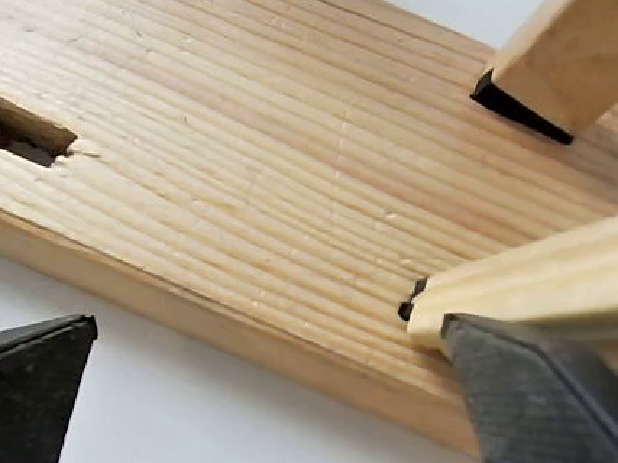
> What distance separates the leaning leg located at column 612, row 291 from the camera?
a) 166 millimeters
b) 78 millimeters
b
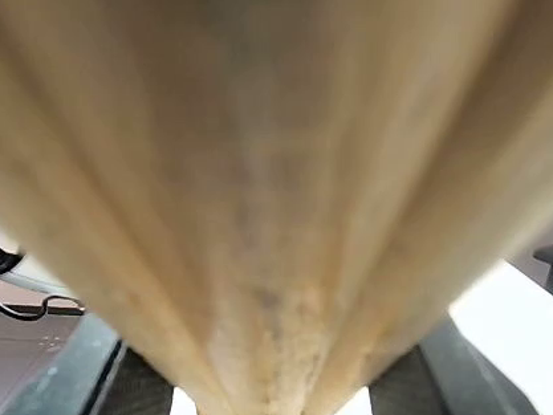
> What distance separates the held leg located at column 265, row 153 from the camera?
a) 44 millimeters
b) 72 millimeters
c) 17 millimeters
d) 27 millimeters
a
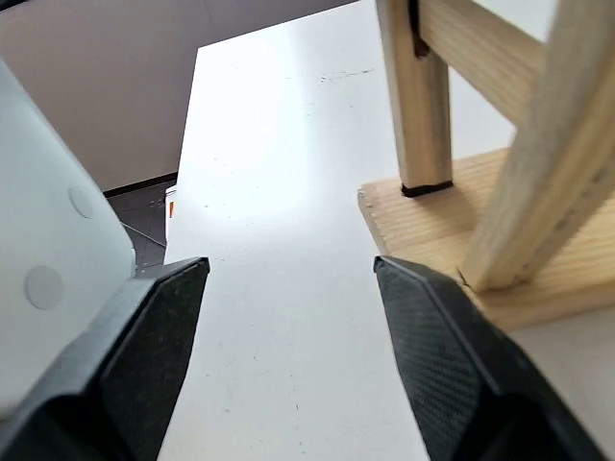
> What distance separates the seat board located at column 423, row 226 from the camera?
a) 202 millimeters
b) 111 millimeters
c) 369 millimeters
a
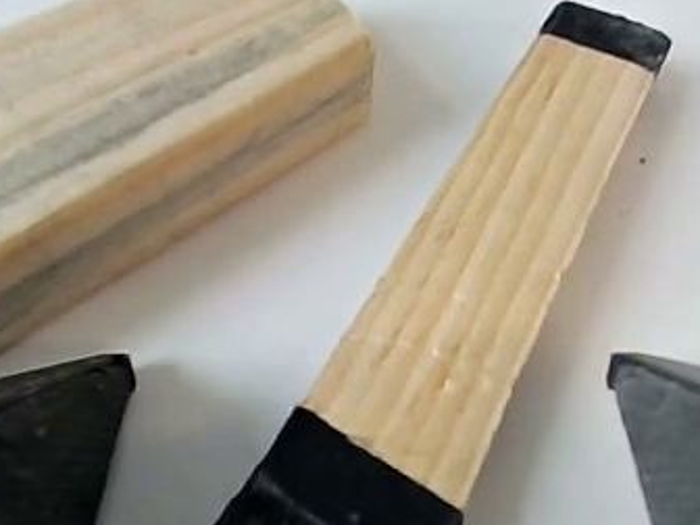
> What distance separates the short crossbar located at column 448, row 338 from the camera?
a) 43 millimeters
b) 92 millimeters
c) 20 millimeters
b
